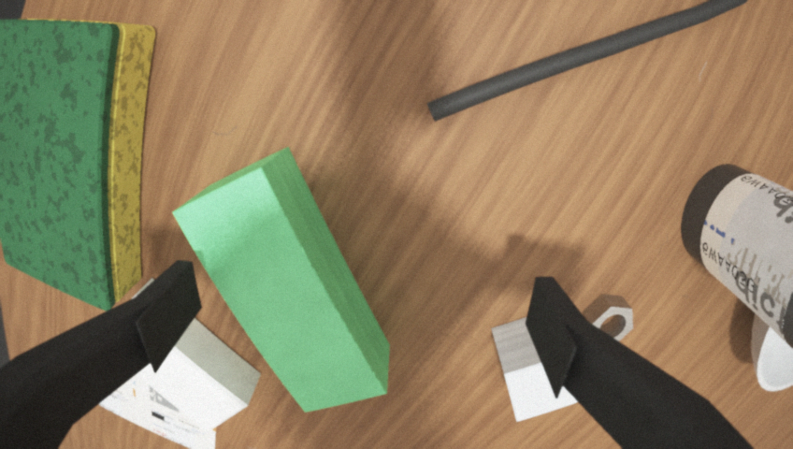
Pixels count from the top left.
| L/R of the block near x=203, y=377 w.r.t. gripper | left |
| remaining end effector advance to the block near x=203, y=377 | 1.4 cm |
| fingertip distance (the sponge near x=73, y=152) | 10.8 cm |
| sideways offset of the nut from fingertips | right 9.5 cm |
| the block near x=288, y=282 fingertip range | 2.4 cm |
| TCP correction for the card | left 12.9 cm and down 11.5 cm |
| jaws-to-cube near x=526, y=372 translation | right 5.7 cm, down 3.8 cm and forward 0.8 cm |
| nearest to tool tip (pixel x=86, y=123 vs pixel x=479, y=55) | pixel x=479, y=55 |
